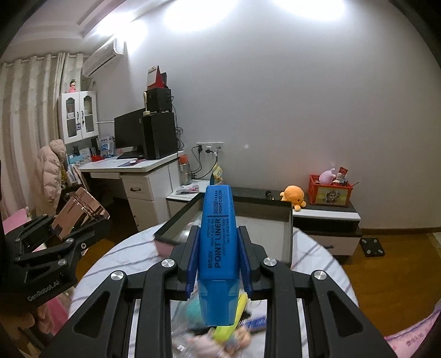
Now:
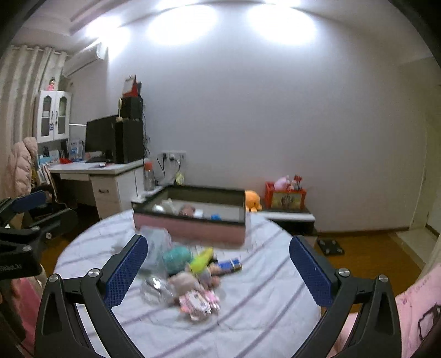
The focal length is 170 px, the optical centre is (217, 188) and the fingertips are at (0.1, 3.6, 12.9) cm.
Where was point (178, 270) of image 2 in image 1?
[201, 327]
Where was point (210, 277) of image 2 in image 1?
[237, 343]
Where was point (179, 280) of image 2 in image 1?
[200, 349]
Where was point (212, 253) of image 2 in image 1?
[245, 305]
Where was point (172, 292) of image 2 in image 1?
[191, 355]
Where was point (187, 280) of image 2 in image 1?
[209, 349]
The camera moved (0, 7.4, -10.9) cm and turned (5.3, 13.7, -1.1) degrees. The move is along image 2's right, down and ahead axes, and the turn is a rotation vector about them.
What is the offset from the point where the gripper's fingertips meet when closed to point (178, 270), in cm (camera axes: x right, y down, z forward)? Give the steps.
In image 1: (201, 327)
Lens distortion: too large to triangulate
Depth ~ 26.3 cm
Right of the camera ~ -6.7 cm
Down from the camera ~ 14.0 cm
From the fingertips = (right, down, depth) - fingertips = (-6.7, 14.0, 26.3) - (0.1, 3.6, 12.9) = (-6.8, 10.4, 13.4) cm
If I closed now, would that point be between the fingertips? no
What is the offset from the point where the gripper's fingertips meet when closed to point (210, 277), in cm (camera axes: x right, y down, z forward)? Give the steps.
In image 1: (237, 343)
Lens distortion: too large to triangulate
Depth ~ 24.1 cm
Right of the camera ~ -1.1 cm
Down from the camera ~ 13.9 cm
From the fingertips = (right, down, depth) - fingertips = (-1.1, 13.9, 24.1) - (0.1, 3.6, 12.9) = (-1.2, 10.3, 11.2) cm
If I closed now, would that point be between the fingertips? no
